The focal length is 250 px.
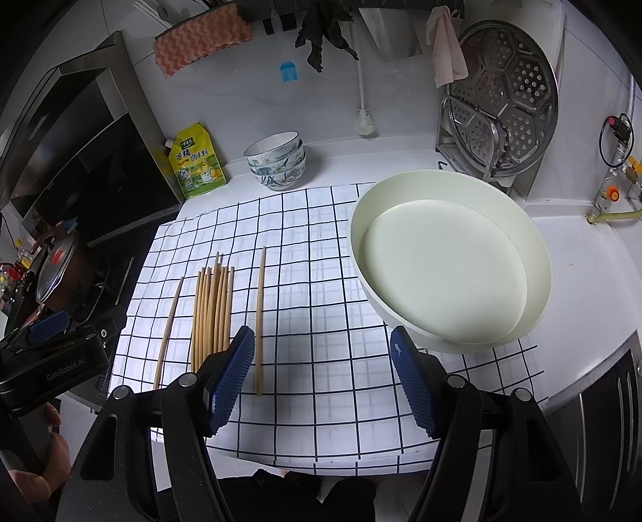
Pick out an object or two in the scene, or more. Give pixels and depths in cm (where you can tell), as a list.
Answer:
- cream round basin (533, 257): 26.4 cm
- steel steamer rack (505, 92)

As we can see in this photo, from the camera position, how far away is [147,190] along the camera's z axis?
48.9 centimetres

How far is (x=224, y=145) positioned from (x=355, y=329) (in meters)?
0.52

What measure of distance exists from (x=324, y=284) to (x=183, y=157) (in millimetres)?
483

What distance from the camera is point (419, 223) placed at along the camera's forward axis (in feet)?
1.19

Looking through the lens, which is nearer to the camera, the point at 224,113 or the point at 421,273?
the point at 421,273

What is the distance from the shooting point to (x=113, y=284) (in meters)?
0.44

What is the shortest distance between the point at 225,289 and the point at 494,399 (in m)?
0.38

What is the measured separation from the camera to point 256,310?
343mm

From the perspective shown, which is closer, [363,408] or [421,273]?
[363,408]

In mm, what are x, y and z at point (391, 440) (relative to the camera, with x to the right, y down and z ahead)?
(77, 185, 222)

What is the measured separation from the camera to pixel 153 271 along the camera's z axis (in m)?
0.43

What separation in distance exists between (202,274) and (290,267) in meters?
0.16

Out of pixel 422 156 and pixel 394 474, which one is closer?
pixel 394 474

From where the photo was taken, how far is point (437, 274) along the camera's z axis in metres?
0.31

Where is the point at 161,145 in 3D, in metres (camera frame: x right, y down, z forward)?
(-0.396, -0.315, 0.449)

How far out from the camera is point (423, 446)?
209 mm

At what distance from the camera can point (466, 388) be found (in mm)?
70
